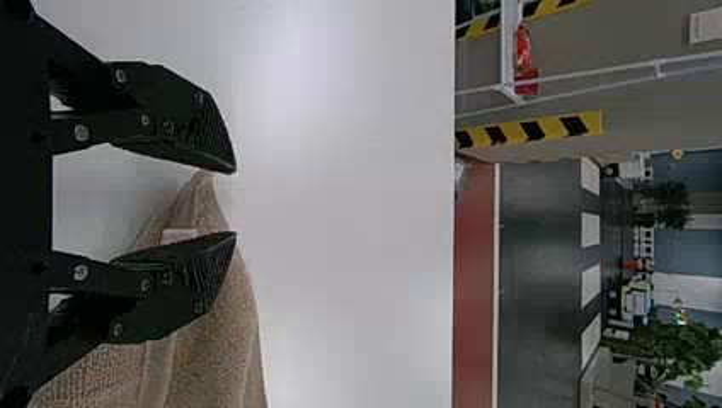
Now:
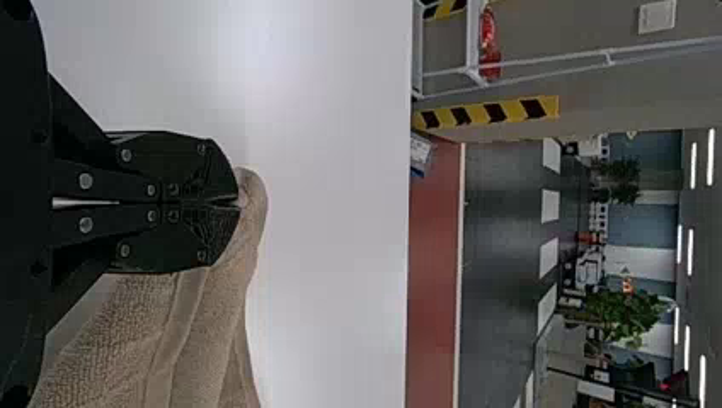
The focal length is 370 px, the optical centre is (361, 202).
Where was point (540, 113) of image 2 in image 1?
[582, 130]
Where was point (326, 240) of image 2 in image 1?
[364, 257]
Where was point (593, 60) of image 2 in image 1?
[642, 72]
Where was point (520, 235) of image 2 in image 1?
[559, 260]
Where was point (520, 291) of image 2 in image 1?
[560, 321]
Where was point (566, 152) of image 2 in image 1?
[605, 174]
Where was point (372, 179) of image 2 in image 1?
[414, 190]
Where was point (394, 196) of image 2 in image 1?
[437, 210]
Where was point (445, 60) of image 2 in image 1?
[478, 78]
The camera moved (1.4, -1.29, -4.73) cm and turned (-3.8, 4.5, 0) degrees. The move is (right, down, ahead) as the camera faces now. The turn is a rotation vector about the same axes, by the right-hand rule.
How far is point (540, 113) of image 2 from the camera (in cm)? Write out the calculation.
Same point in image 1: (582, 130)
Lens distortion: small
Corrected for the turn = (582, 130) rotated by (3.8, -4.5, 0) degrees = (547, 108)
Disparity in x = 547 - 540 = 7 px, too small to triangulate
Depth ≈ 183.0 cm
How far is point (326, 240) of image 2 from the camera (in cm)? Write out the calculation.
Same point in image 1: (364, 257)
Lens distortion: small
Corrected for the turn = (364, 257) rotated by (3.8, -4.5, 0) degrees = (335, 232)
Disparity in x = 335 - 326 = 9 px, too small to triangulate
Depth ≈ 42.2 cm
